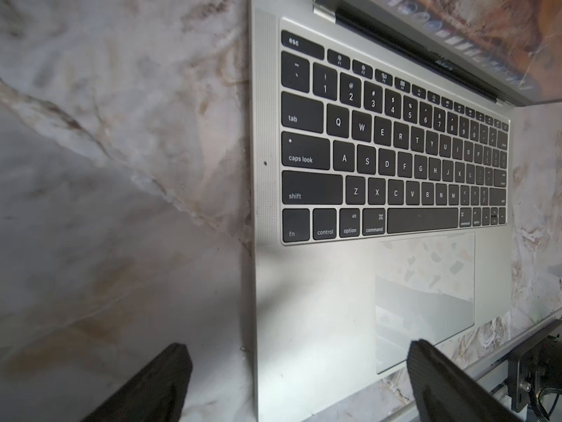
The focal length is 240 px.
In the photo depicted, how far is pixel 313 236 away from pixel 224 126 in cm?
6.8

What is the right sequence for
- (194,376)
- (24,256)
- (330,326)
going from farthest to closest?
(330,326) → (194,376) → (24,256)

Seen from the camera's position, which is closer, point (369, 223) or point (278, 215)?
point (278, 215)

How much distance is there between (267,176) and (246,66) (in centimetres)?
5.0

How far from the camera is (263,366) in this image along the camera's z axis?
11.7 centimetres

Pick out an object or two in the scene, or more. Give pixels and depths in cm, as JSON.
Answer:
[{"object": "trackpad", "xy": [425, 292], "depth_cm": 17.9}]

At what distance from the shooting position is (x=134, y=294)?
9.8 cm

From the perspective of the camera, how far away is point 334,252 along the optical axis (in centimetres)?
13.7

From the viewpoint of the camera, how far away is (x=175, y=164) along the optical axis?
0.105 metres

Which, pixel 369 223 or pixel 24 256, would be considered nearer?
pixel 24 256

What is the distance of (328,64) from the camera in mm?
133

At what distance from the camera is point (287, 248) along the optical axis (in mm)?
123

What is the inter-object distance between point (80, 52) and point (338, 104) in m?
0.113

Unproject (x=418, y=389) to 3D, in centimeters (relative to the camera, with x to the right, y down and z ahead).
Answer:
(5.0, 6.0, 8.0)

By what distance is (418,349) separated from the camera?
80mm

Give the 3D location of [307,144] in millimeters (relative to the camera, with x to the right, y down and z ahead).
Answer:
(15, -33, 127)

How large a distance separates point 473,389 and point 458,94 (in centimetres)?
21.9

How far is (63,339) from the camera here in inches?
3.50
